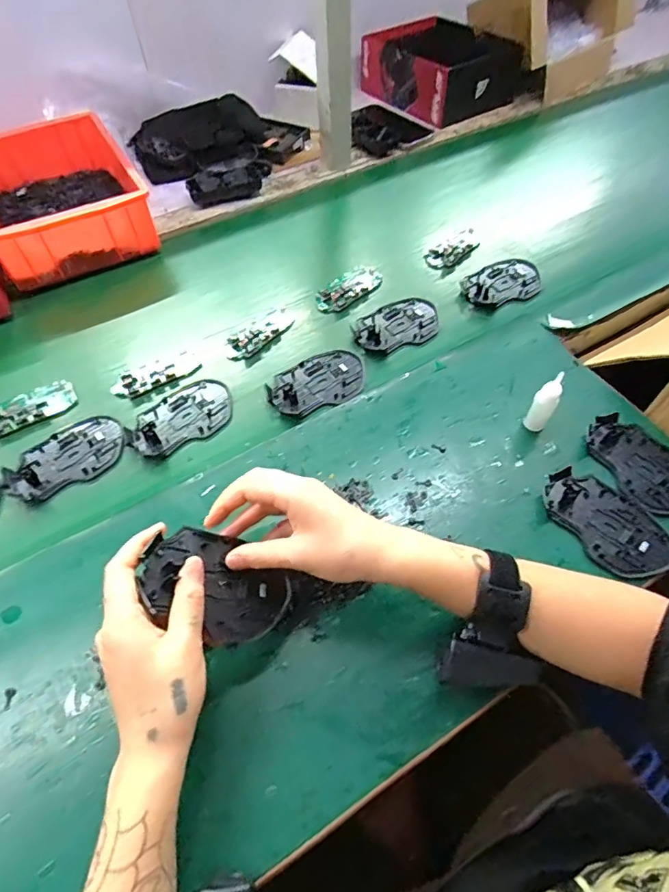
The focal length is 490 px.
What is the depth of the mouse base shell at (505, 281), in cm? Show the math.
Opposite edges: (461, 294), (539, 274)
Actual span ~ 10.6 cm
Span in pixels = sqrt((539 - 461)**2 + (294 - 274)**2) = 81 px
Distance from the camera = focal length * actual span / span in pixels = 490 * 10.6 / 81 = 64.1 cm
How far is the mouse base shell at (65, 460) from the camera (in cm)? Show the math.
Opposite edges: (0, 493), (126, 430)
Actual span ~ 14.2 cm
Span in pixels = sqrt((126 - 0)**2 + (493 - 430)**2) = 141 px
Distance from the camera = focal length * actual span / span in pixels = 490 * 14.2 / 141 = 49.3 cm
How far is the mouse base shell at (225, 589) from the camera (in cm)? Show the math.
Opposite edges: (136, 585), (292, 585)
Actual span ~ 11.4 cm
Span in pixels = 292 - 136 = 156 px
Distance from the camera = focal length * actual span / span in pixels = 490 * 11.4 / 156 = 35.8 cm
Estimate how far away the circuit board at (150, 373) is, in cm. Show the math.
Opposite edges: (111, 393), (199, 359)
Actual span ~ 10.6 cm
Span in pixels = sqrt((199 - 111)**2 + (393 - 359)**2) = 94 px
Distance from the camera = focal length * actual span / span in pixels = 490 * 10.6 / 94 = 55.3 cm
